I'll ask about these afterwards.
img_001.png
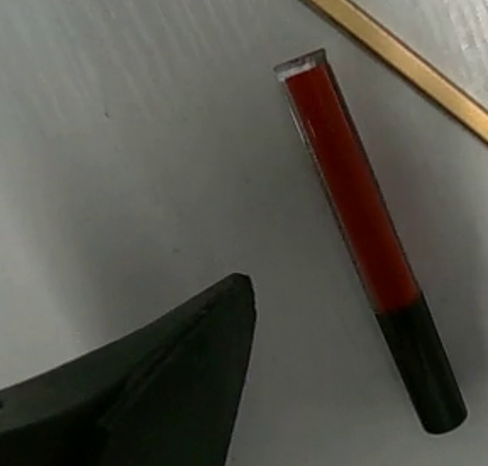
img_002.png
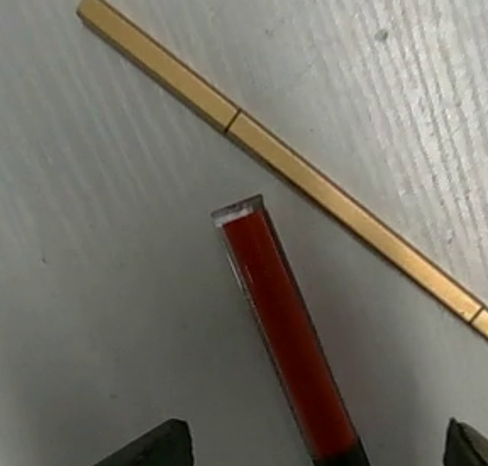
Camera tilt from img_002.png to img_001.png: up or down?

down

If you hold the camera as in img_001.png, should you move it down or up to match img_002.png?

up

